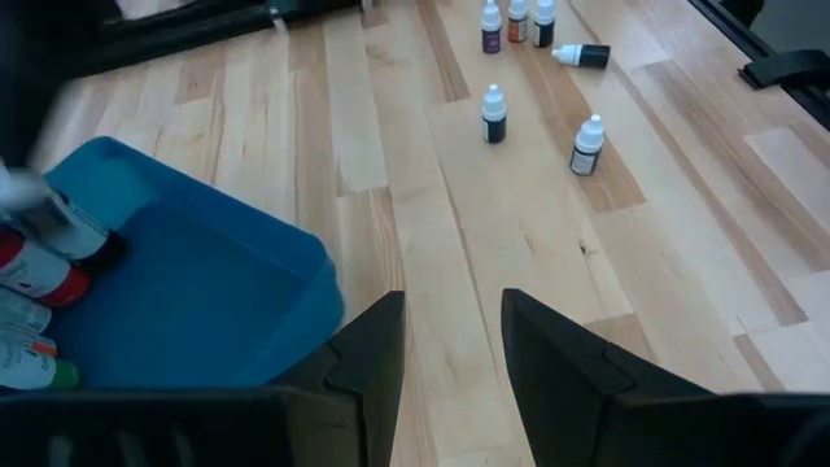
Input: Nudge the white-capped bottle at [589, 136] a little leftward in the picture: are the red-bodied bottle at [39, 274] and the white-capped bottle at [589, 136] then further apart or closer together? Format: JSON
Output: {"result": "closer together"}
Input: If this photo were mirrored horizontally, which would appear on the right, the white-capped bottle at [589, 136] or the red-bodied bottle at [39, 274]? Format: JSON
Output: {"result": "the red-bodied bottle"}
